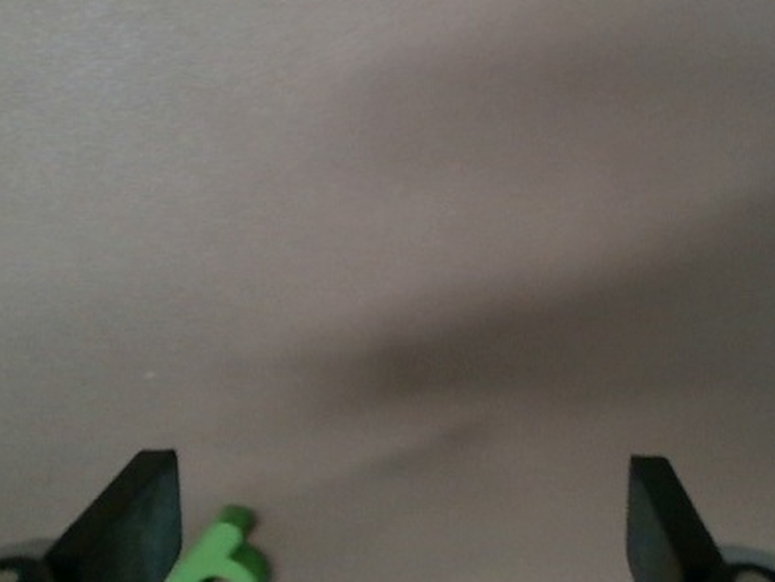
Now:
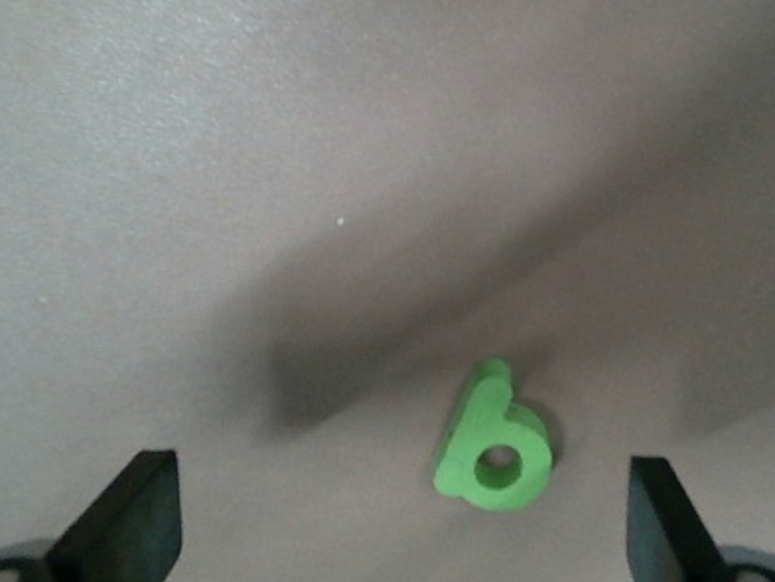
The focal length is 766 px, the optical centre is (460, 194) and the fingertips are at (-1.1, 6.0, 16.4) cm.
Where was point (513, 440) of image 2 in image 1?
[230, 574]
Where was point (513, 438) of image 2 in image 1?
[231, 574]
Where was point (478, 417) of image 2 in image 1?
[207, 550]
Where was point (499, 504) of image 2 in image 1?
out of view
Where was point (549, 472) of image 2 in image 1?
out of view
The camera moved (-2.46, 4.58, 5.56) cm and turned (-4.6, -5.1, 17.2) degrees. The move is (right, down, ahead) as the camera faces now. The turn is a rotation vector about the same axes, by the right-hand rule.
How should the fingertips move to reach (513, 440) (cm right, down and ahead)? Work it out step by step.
In image 1: (230, 574)
Lens distortion: small
Without the rotation = (230, 574) rotated by (4.6, 5.1, -17.2) degrees = (415, 533)
Shift in x = 415 - 513 = -98 px
Pixels from centre = 415 - 460 = -45 px
Depth = (focal length · move right - pixels from centre · move ahead) / shift = (766 · (-2.46) - (-45) · 5.56) / (-98) = (-1884.36 - (-250.2)) / (-98) = -1634.16 / (-98) = 16.7 cm
Right of the camera = (x - centre x) · depth / focal length = (513 - 460) · 16.7 / 766 = 1.2 cm
Down from the camera = (y - centre y) · depth / focal length = (440 - 194) · 16.7 / 766 = 5.4 cm
Offset = (right, down, depth) - fingertips = (1.2, 5.4, 16.7) - (-1.1, 6.0, 16.4) = (2.3, -0.6, 0.3) cm
If I closed now, would that point be between the fingertips? maybe
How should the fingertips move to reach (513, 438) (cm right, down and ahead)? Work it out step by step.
In image 1: (231, 574)
Lens distortion: small
Without the rotation = (231, 574) rotated by (4.6, 5.1, -17.2) degrees = (416, 533)
Shift in x = 416 - 513 = -97 px
Pixels from centre = 416 - 460 = -44 px
Depth = (focal length · move right - pixels from centre · move ahead) / shift = (766 · (-2.46) - (-44) · 5.56) / (-97) = (-1884.36 - (-244.64)) / (-97) = -1639.72 / (-97) = 16.9 cm
Right of the camera = (x - centre x) · depth / focal length = (513 - 460) · 16.9 / 766 = 1.2 cm
Down from the camera = (y - centre y) · depth / focal length = (438 - 194) · 16.9 / 766 = 5.4 cm
Offset = (right, down, depth) - fingertips = (1.2, 5.4, 16.9) - (-1.1, 6.0, 16.4) = (2.3, -0.6, 0.5) cm
If I closed now, would that point be between the fingertips? maybe
